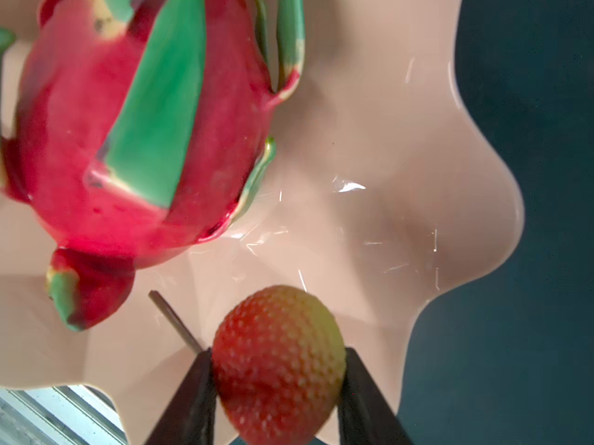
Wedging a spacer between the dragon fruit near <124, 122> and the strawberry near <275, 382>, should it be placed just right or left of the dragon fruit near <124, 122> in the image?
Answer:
right
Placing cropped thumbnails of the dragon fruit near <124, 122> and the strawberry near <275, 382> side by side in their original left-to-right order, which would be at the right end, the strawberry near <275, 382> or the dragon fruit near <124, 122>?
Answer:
the strawberry
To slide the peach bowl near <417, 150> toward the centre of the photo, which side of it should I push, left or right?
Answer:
right
